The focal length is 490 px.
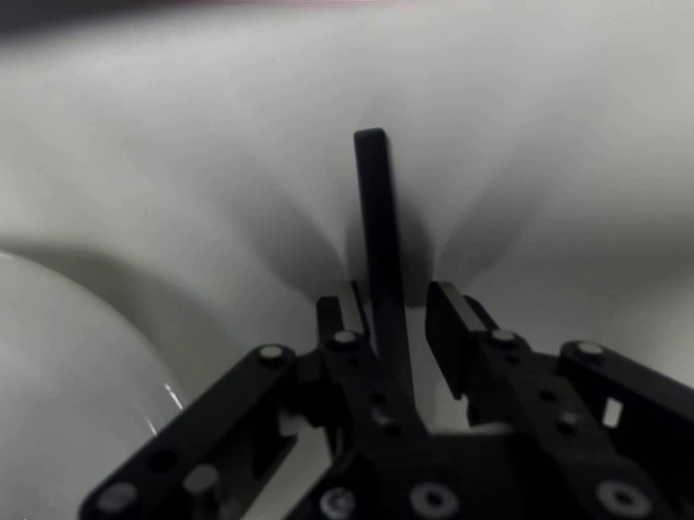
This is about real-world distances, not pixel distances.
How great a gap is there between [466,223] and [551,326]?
5.2cm

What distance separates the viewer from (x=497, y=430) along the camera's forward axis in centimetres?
9.7

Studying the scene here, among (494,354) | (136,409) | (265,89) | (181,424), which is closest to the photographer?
(181,424)

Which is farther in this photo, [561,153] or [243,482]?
[561,153]

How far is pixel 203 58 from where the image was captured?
13.8 cm

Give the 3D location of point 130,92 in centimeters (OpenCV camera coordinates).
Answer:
(-6.3, -4.9, 13.9)

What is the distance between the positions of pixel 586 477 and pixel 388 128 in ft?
0.349

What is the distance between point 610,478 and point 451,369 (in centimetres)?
7.0

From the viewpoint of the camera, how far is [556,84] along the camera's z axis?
0.153 meters

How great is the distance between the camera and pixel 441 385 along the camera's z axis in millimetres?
189

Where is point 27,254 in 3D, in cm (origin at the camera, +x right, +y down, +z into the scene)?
(-10.5, -0.2, 15.3)

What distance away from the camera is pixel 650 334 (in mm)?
190

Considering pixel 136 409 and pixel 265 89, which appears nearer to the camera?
pixel 265 89

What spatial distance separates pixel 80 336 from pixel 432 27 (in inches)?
5.59

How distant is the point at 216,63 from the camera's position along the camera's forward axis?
0.456 feet

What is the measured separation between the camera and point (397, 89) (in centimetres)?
14.8

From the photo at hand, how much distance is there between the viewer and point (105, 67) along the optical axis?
0.136m

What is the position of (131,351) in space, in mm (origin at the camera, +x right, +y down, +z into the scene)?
(-68, 29, 150)

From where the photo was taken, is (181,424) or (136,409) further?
(136,409)

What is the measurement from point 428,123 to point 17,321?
0.145 m

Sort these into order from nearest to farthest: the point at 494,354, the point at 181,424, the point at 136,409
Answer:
the point at 181,424 < the point at 494,354 < the point at 136,409

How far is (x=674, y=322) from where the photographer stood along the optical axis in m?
0.189

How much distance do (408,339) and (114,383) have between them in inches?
4.05
